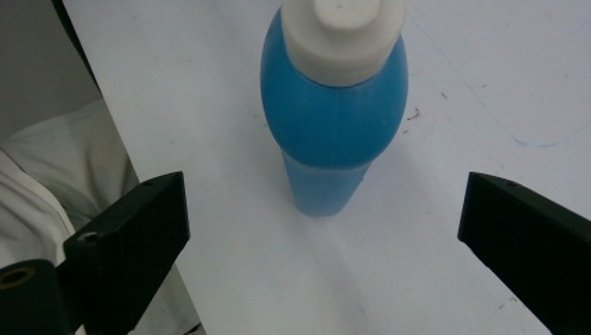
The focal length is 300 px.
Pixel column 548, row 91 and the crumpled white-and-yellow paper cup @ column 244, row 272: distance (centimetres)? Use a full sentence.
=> The camera can't see the crumpled white-and-yellow paper cup from here.
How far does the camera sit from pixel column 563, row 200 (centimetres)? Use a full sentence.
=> The camera is separated from pixel column 563, row 200 by 24.7 centimetres.
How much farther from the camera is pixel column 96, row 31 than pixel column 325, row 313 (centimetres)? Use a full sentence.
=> Subtracting the depth of pixel column 325, row 313 from that of pixel column 96, row 31 gives 7.6 centimetres.
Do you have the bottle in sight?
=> yes
